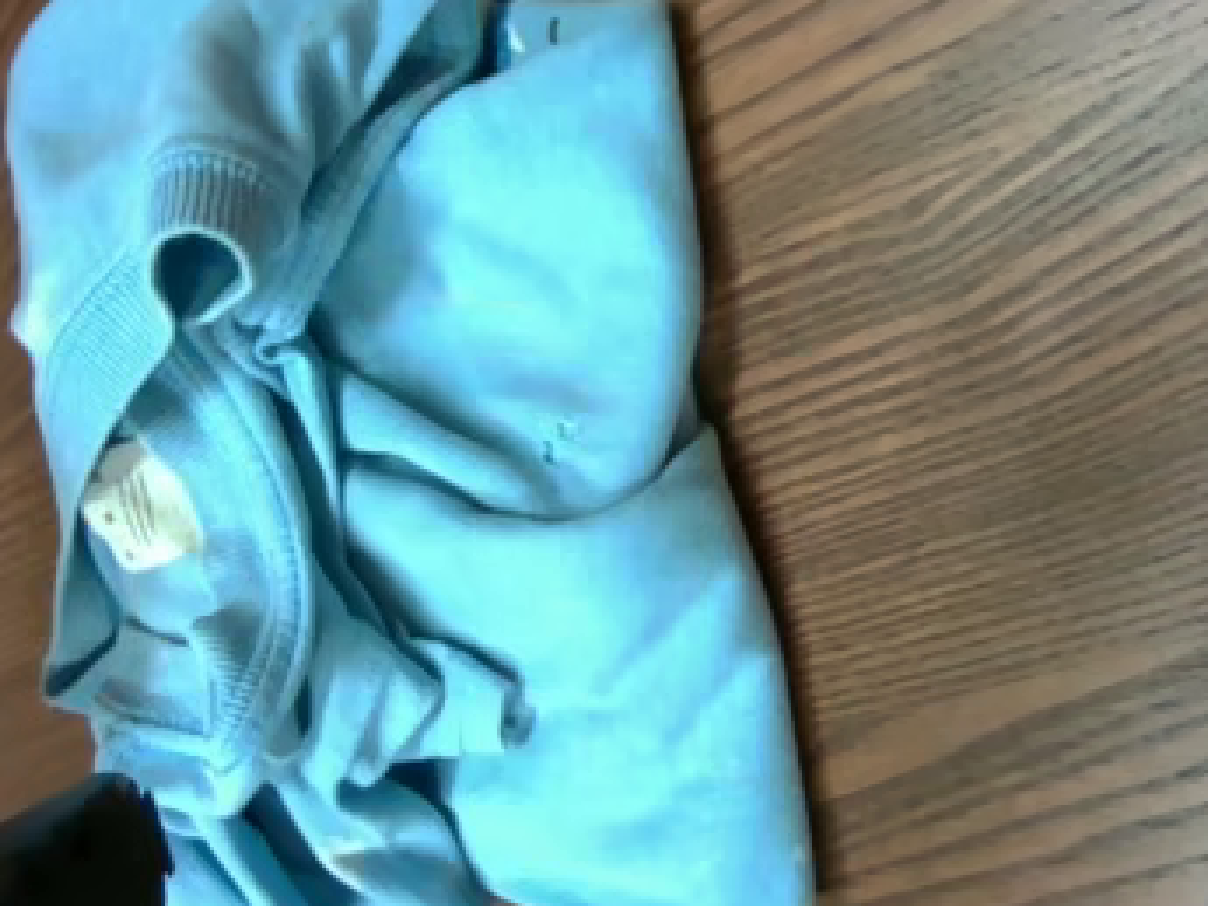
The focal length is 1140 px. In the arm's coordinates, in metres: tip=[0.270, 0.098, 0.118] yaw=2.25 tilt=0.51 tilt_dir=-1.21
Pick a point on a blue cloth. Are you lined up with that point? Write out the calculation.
Blue cloth: pixel (432, 683)
Going straight down, the gripper lands at: (1029, 449)
Error right in the picture ≈ -0.104 m
Error up in the picture ≈ -0.054 m
Picture right, in the arm's axes = (cos(yaw), sin(yaw)) = (cos(2.25), sin(2.25)) = (-0.628, 0.778)
Picture up, in the arm's axes = (-sin(yaw), cos(yaw)) = (-0.778, -0.628)
Move = error right × picture right + error up × picture up = -0.104 × (-0.628, 0.778) + (-0.054) × (-0.778, -0.628) = (0.107, -0.047) m
Goal = tip + move = (0.270, 0.098) + (0.107, -0.047) = (0.377, 0.051) m
Distance to move = √(0.107² + (-0.047)²) = 0.117 m
Lined up (within 0.02 m)? 0.117 ≥ 0.02, so no
